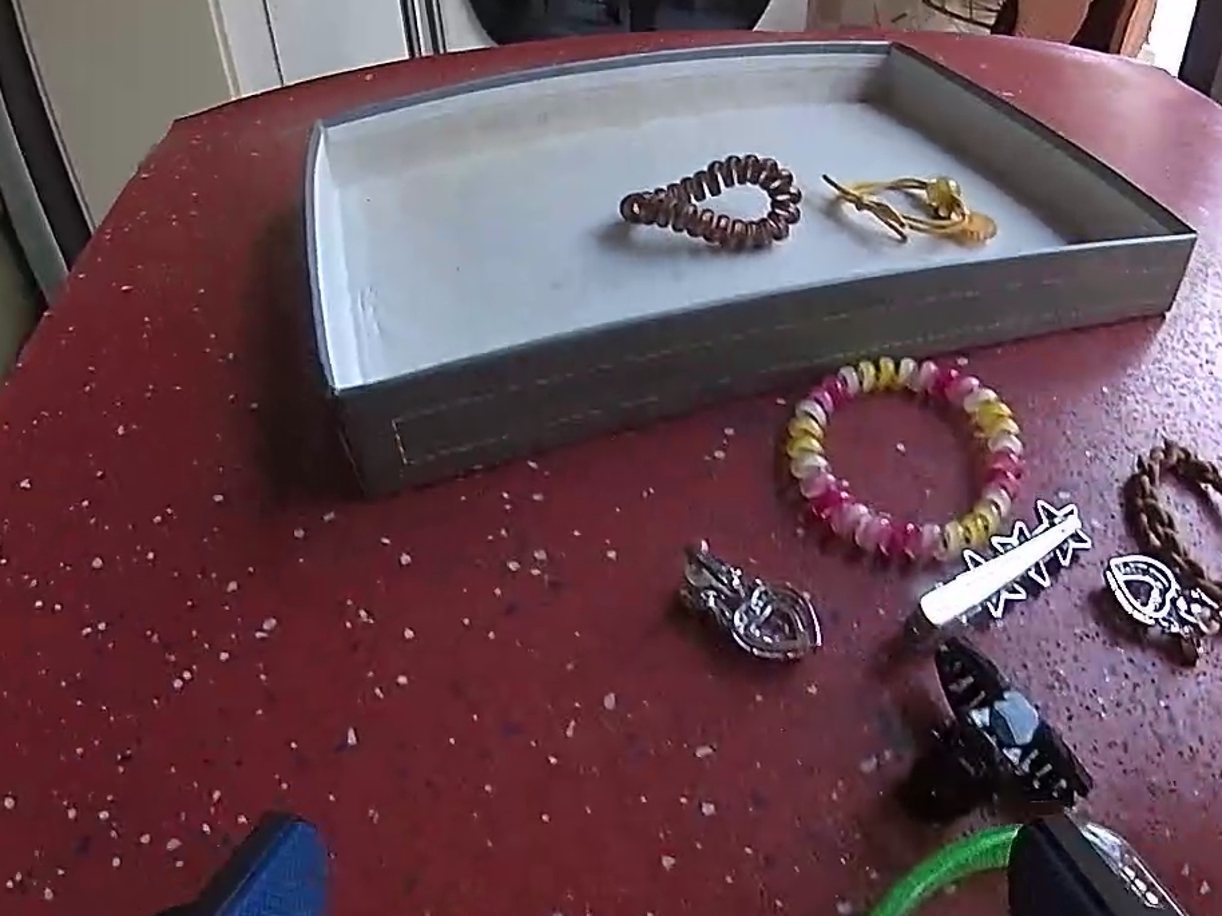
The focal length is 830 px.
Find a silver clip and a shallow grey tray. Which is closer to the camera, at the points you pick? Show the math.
Silver clip: pixel (773, 618), depth ≈ 17.7 cm
Shallow grey tray: pixel (491, 305), depth ≈ 25.2 cm
Compare the depths: 17.7 < 25.2
Closer: silver clip
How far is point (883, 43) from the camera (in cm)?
35.1
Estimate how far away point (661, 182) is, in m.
0.303
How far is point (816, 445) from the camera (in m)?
0.205
